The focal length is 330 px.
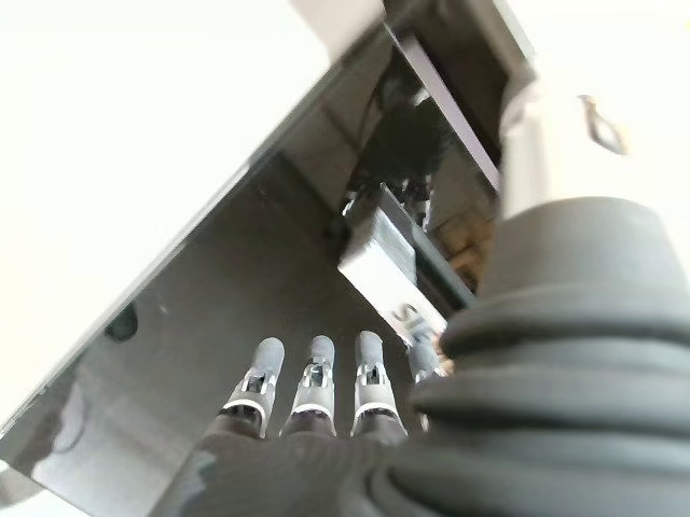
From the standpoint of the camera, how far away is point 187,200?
0.181 m

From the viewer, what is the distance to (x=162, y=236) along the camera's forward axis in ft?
0.633

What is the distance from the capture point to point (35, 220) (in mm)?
195

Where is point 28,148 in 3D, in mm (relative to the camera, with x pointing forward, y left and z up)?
(175, 162, 60)

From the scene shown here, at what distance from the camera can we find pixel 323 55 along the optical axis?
141 mm

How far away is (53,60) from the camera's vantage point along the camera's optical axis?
0.156 meters

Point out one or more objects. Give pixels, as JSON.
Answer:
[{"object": "dark glossy door panel", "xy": [204, 313]}]

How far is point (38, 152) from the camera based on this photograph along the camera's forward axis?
176mm

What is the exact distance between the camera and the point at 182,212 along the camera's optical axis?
0.605 ft

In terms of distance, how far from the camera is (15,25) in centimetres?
15.0
